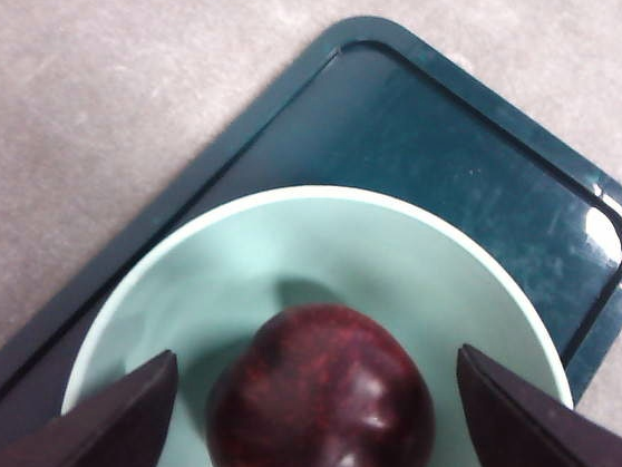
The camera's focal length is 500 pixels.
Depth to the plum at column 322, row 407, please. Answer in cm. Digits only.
12.0
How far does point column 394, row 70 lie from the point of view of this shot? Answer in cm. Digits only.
21.7
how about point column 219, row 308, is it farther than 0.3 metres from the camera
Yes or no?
No
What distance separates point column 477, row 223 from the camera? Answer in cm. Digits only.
19.9
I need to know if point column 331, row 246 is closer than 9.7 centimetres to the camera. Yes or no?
No
